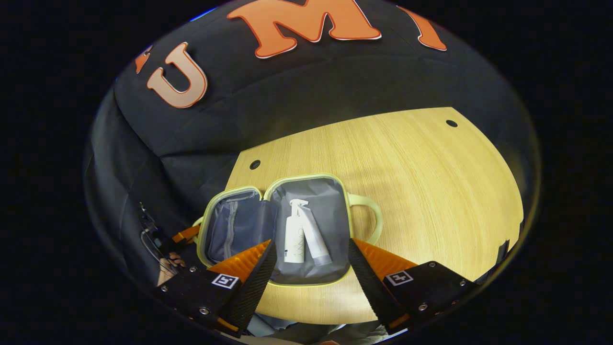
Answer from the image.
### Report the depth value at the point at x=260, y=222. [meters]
0.346 m

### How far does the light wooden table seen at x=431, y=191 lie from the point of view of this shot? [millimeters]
314 mm

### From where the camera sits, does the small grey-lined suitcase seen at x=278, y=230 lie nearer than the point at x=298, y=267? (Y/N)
N

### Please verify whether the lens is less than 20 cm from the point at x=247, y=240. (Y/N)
N

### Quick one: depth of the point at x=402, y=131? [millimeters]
459 mm

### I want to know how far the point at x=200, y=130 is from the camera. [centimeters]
48.0 cm

